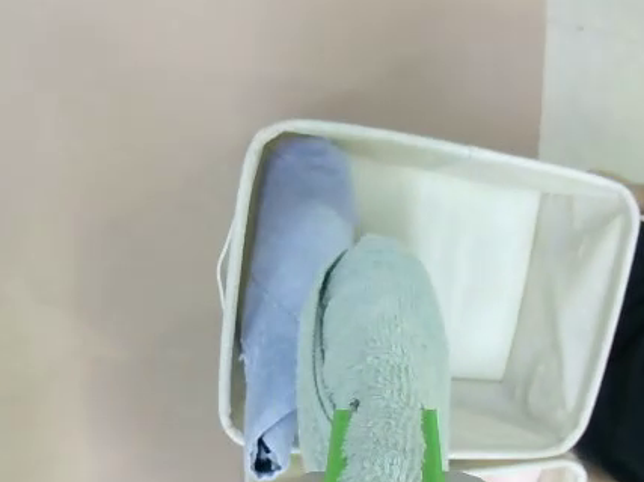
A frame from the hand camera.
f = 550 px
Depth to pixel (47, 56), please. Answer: 0.430 meters.
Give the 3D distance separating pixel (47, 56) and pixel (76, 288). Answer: 0.210 meters.
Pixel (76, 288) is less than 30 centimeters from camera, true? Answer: No.
